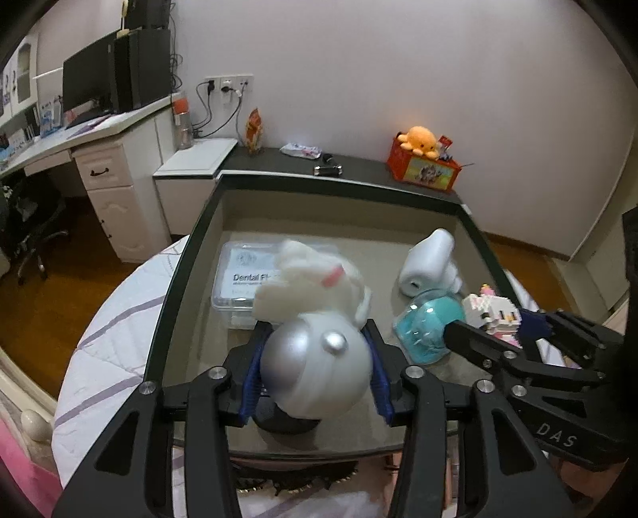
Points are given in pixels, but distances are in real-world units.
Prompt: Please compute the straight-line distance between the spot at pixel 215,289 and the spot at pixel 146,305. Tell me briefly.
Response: 3.6 inches

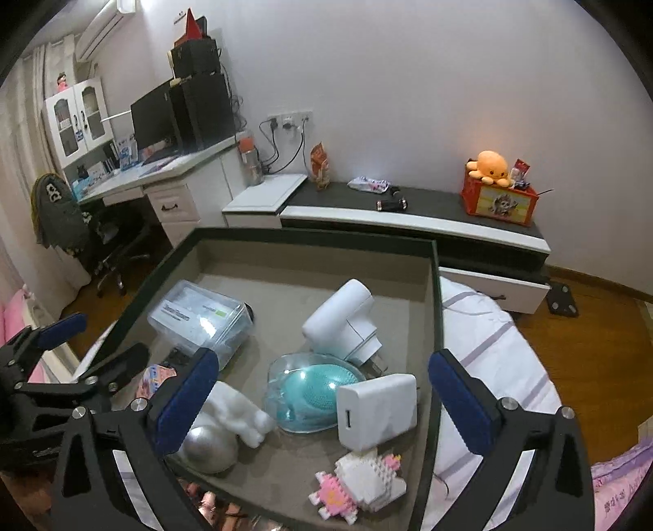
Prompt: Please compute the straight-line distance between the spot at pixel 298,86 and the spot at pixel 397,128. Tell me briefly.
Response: 20.1 inches

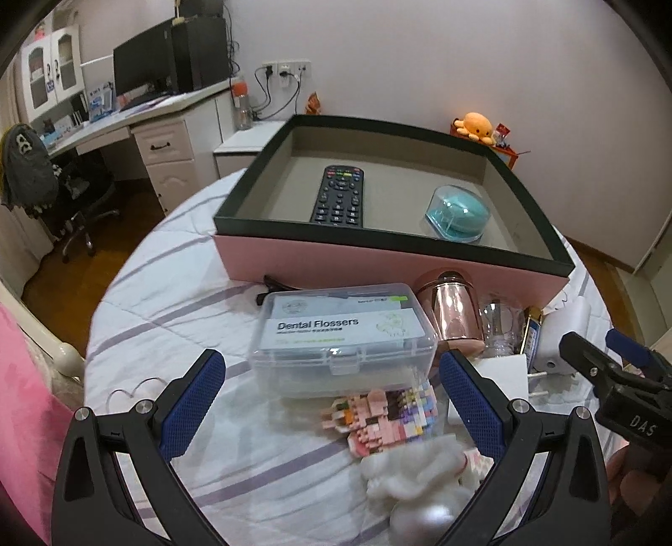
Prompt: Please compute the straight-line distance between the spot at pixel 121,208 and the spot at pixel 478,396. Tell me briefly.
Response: 86.3 inches

